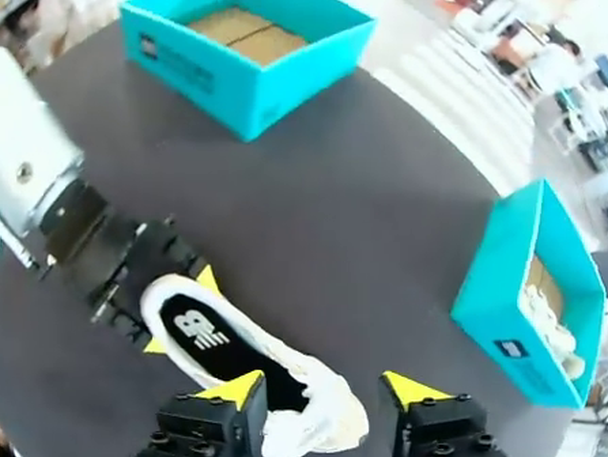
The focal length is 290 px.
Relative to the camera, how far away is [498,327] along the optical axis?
0.328 meters

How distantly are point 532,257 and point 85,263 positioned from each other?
75.0 cm

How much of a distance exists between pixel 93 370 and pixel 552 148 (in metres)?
4.091

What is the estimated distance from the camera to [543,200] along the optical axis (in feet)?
1.375

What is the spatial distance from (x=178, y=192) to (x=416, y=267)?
36.4 centimetres

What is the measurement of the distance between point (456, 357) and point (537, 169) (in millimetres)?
2764

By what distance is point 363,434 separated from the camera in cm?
25.5

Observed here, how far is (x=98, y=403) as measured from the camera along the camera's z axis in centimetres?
24.5

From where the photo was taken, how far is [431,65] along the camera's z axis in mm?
2055

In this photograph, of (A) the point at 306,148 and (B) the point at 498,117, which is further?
(B) the point at 498,117

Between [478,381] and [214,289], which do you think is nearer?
[214,289]

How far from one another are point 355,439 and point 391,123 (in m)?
0.518

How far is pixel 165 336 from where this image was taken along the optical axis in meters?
0.233

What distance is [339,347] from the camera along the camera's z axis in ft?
1.134

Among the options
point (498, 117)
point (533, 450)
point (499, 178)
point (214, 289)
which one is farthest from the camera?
point (498, 117)

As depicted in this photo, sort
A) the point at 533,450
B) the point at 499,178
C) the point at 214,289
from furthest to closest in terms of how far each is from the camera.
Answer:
the point at 499,178 → the point at 533,450 → the point at 214,289

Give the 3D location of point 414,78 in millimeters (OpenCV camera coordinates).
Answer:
(813, -1196, 1889)

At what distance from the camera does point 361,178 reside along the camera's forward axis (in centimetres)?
44.2

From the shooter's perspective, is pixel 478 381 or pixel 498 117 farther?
pixel 498 117

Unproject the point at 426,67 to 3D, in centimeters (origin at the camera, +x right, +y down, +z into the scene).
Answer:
(99.4, -142.1, 201.4)

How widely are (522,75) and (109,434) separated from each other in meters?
4.306

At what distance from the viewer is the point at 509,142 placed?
2.029m

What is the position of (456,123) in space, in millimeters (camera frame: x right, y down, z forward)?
(1107, -830, 1831)
